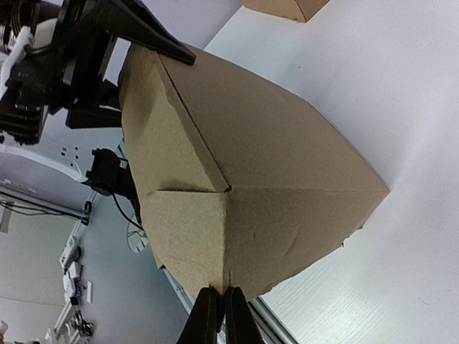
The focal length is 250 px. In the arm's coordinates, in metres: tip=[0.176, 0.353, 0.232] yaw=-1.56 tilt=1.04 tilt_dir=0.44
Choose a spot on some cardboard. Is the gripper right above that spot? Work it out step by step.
Cardboard: at (252, 188)
Going straight down, the gripper lands at: (222, 298)
Offset right in the picture: about 0.020 m
Offset up in the picture: about 0.043 m
Picture right, in the arm's axes = (cos(yaw), sin(yaw)) = (cos(-1.56), sin(-1.56)) = (0.011, -1.000)
Picture up, in the arm's axes = (-sin(yaw), cos(yaw)) = (1.000, 0.011)
Move = offset right * picture right + offset up * picture up = 0.020 * (0.011, -1.000) + 0.043 * (1.000, 0.011) = (0.043, -0.020) m
Goal = tip + move = (0.176, 0.353) + (0.043, -0.020) = (0.219, 0.333) m
Length of the move = sqrt(0.043^2 + (-0.020)^2) = 0.047 m
Lined up (within 0.02 m)? 0.047 >= 0.02, so no
